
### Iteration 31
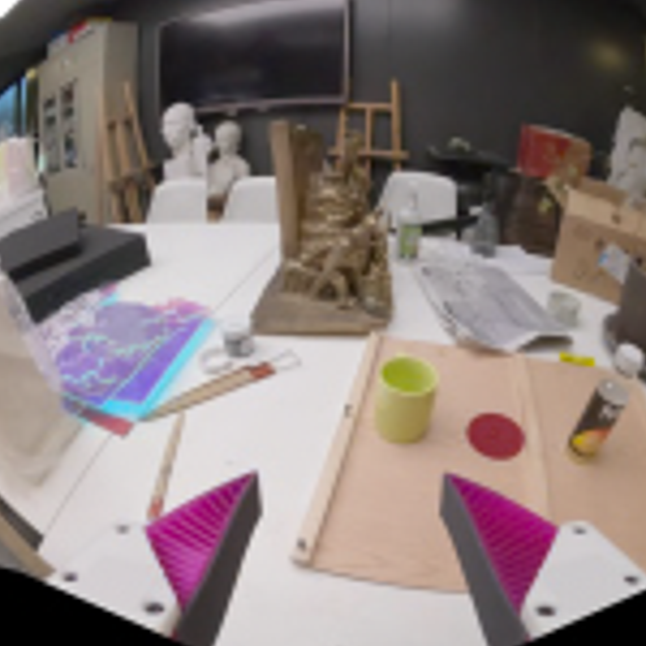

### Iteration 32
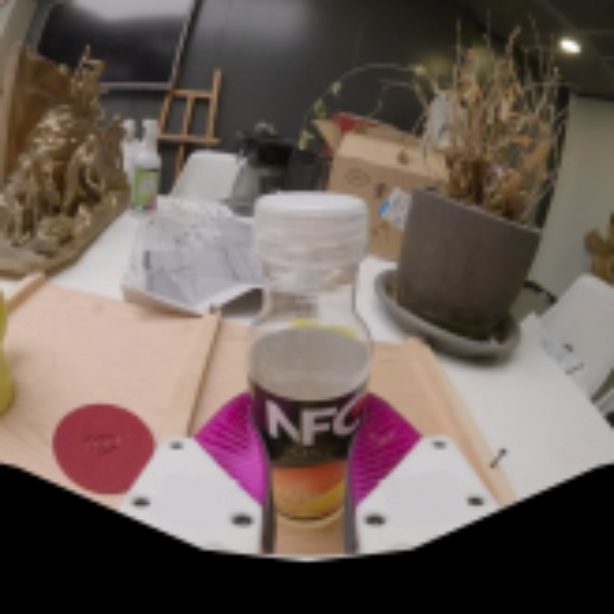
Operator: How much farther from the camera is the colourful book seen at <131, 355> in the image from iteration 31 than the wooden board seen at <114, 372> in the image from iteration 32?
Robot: 0.344 m
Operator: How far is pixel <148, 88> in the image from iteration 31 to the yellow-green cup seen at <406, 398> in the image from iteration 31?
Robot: 3.244 m
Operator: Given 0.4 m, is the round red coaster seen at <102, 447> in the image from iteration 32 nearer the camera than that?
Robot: Yep
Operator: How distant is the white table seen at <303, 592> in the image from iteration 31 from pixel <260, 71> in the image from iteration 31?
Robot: 2.763 m
